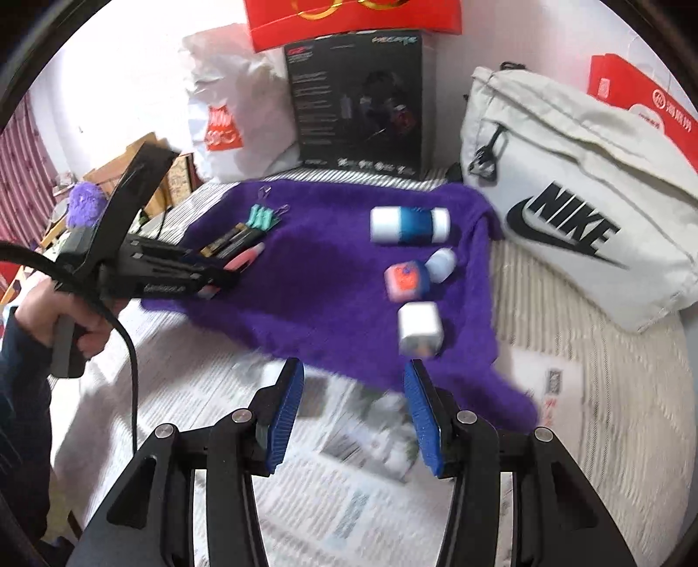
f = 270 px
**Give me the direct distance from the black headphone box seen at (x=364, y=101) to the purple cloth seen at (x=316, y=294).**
28.3 centimetres

